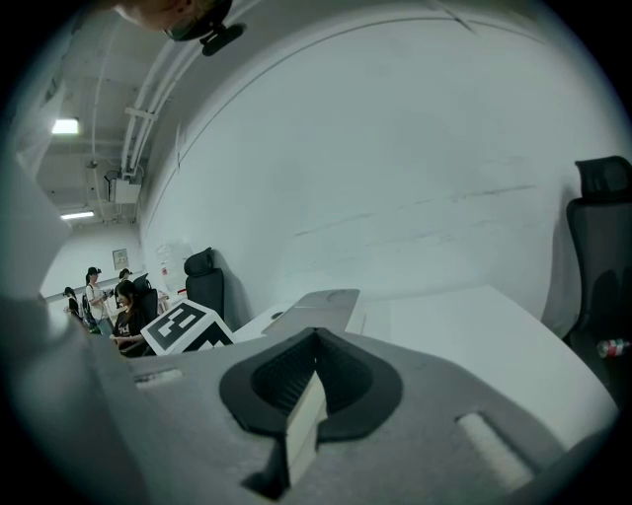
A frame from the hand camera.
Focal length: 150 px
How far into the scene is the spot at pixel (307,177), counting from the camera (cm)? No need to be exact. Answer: ~56cm
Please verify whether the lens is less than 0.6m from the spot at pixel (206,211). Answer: no
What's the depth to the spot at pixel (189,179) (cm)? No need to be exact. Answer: ~97cm
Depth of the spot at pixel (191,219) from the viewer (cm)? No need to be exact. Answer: ~101cm
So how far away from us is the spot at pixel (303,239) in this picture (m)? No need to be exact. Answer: ~0.62m
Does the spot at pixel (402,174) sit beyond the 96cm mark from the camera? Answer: no
